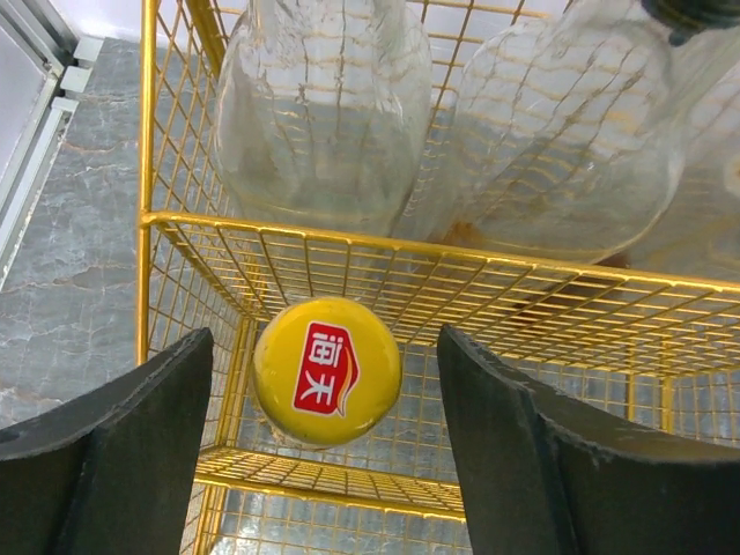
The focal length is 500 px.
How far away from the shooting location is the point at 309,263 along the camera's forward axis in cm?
16.4

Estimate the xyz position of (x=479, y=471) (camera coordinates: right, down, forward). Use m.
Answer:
(0.024, 0.043, 0.111)

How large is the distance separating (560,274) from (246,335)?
0.670 ft

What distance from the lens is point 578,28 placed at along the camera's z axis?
95 mm

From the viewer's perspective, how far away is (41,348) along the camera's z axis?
12.65 inches

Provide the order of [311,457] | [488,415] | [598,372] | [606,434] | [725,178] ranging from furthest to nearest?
[598,372] → [311,457] → [725,178] → [488,415] → [606,434]

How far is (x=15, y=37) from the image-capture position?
366mm

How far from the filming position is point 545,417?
8.4 cm

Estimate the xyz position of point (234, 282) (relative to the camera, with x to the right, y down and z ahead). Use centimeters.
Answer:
(-6.0, 0.2, 21.6)

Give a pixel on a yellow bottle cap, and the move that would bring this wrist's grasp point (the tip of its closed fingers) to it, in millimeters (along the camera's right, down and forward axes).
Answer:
(326,372), offset (4, 1, -42)

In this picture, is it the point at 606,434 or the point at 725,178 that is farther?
the point at 725,178

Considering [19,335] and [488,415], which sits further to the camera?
[19,335]

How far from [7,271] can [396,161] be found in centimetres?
33.4

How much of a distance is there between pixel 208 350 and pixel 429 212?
74 mm

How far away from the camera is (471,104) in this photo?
12.1cm

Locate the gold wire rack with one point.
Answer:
(145, 139)

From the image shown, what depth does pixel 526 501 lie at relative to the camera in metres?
0.09

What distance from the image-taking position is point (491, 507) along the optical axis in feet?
0.34

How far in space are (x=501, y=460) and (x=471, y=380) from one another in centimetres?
2.2
